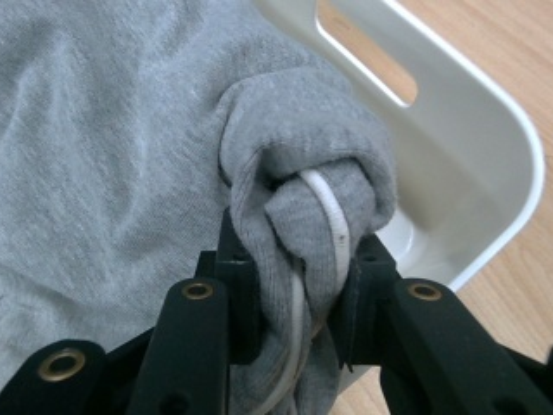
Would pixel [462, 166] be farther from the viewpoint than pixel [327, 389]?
yes
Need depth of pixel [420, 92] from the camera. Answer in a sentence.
Its depth is about 16 centimeters.
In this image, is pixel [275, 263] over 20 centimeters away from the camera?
no
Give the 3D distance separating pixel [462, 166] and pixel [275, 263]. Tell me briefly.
Estimated: 12 centimeters.
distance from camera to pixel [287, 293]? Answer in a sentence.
It's 8 centimeters away.
